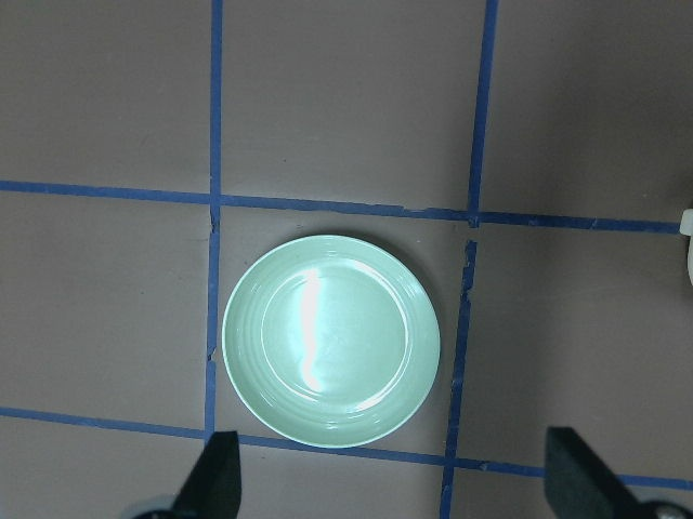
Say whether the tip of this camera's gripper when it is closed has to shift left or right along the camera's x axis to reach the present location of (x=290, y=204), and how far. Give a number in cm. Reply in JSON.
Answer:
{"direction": "left", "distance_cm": 6.9}

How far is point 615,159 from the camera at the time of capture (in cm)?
43.8

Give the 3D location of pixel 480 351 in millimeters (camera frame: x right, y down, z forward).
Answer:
(122, 89, 476)

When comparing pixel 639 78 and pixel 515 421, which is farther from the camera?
pixel 515 421

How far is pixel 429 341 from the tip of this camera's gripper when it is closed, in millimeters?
315

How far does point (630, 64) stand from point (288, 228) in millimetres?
333

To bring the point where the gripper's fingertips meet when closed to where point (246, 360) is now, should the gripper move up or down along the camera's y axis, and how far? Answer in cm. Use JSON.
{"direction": "down", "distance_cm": 4.1}

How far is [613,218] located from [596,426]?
0.649 feet

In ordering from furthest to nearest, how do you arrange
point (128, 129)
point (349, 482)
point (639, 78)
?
point (349, 482), point (128, 129), point (639, 78)

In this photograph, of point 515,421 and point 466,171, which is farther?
point 515,421

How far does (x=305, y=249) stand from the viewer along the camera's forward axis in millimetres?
469

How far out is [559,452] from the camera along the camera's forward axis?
138 mm

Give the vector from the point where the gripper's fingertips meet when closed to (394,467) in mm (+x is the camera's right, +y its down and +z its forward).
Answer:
(32, 151, 340)

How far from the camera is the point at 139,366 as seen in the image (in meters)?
0.51

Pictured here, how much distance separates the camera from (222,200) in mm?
479

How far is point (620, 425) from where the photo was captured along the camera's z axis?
1.553ft

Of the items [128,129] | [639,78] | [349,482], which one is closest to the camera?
[639,78]

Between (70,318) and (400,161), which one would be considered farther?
(70,318)

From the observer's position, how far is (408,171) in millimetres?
458

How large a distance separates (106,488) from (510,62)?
589 millimetres

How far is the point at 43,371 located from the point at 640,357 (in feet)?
1.95

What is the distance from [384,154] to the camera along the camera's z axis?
45.7cm

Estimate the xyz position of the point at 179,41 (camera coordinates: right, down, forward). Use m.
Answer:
(-0.158, -0.200, 0.460)

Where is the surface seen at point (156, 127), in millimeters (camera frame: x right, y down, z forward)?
(-185, -125, 474)

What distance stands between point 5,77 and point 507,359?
553mm

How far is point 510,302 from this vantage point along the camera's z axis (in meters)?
0.47

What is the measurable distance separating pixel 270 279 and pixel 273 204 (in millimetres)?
71
